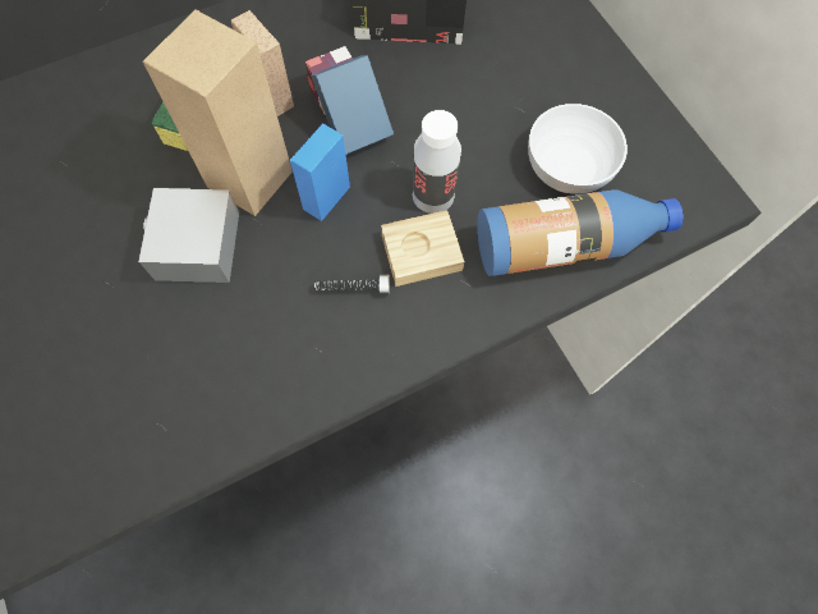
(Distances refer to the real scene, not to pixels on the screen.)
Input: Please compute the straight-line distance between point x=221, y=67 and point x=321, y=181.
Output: about 135 millimeters
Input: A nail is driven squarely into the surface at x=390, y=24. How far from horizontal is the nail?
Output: about 0 degrees
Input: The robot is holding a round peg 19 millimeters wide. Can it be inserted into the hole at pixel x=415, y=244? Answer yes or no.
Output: yes
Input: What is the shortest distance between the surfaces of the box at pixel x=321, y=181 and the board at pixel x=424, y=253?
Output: about 57 millimeters
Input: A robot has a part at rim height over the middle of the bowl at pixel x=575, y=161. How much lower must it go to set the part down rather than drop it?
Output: about 37 millimeters
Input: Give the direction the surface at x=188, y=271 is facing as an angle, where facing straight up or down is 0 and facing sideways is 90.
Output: about 90 degrees
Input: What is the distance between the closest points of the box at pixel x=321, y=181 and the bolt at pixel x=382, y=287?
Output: about 68 millimeters
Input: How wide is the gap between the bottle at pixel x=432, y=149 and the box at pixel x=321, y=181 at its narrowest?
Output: about 63 millimeters
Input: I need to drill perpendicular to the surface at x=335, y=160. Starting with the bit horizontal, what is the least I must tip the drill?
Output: about 0 degrees
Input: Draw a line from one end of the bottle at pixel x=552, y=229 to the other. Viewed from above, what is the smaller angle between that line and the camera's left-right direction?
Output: about 10 degrees
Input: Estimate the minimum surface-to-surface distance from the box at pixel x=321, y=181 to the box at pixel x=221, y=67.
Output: about 36 millimeters
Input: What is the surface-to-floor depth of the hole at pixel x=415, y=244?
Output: about 6 millimeters
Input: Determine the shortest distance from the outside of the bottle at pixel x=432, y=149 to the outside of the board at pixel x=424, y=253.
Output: about 9 millimeters
